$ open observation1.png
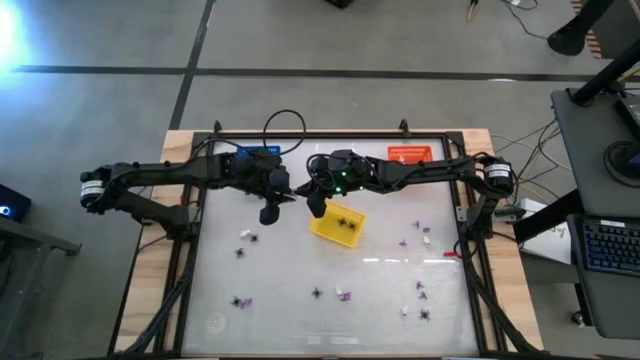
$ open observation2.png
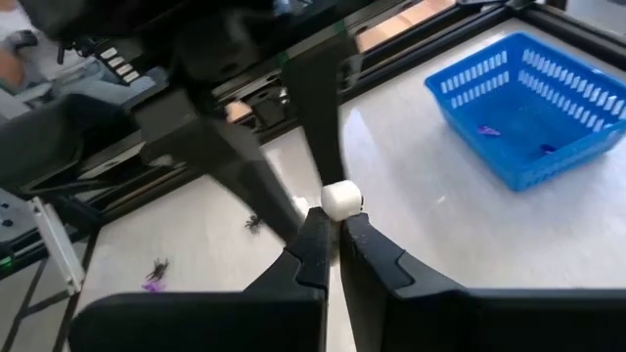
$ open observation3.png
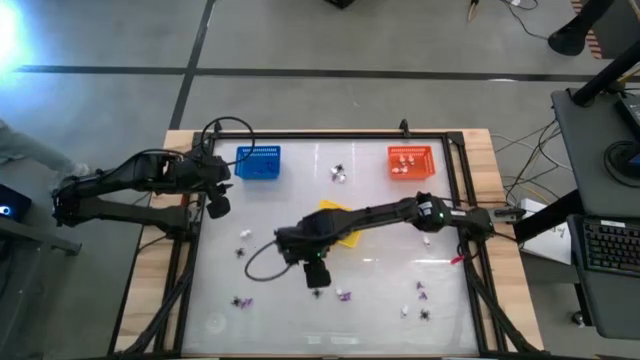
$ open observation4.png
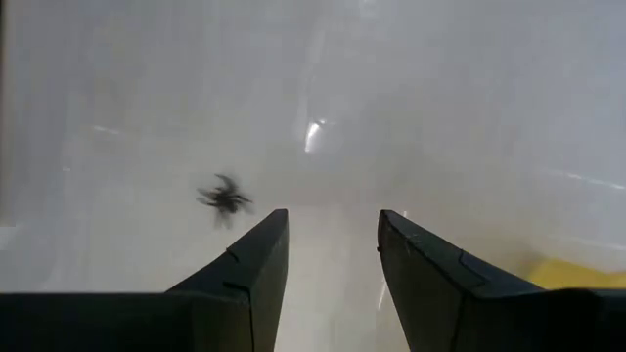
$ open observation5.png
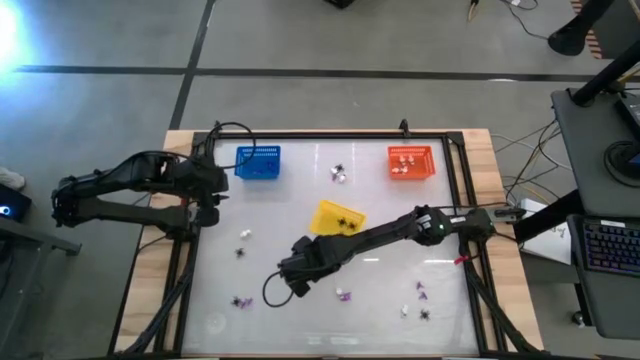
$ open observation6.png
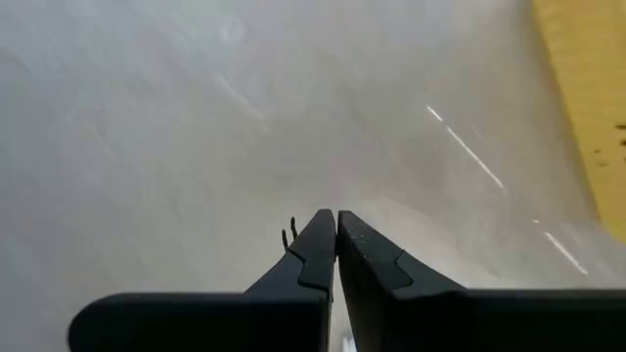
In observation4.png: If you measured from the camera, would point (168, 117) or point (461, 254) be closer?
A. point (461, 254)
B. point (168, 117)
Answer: A
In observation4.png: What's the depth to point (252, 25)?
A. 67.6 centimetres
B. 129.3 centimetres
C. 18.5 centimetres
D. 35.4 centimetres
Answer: C
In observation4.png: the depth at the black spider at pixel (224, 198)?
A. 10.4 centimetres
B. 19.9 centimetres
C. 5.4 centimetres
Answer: B
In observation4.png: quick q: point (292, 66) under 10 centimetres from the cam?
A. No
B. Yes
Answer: A
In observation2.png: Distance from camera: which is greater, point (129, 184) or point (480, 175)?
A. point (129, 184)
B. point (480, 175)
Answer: A
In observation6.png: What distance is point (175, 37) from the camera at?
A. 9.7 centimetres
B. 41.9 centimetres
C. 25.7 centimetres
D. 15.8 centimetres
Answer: D
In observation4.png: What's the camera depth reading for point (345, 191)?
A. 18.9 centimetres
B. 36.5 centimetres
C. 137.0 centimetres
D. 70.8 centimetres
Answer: A
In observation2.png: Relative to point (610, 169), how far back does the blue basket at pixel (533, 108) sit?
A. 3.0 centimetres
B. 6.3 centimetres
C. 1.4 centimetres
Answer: B
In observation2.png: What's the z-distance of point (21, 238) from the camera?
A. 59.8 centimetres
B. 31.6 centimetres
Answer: A
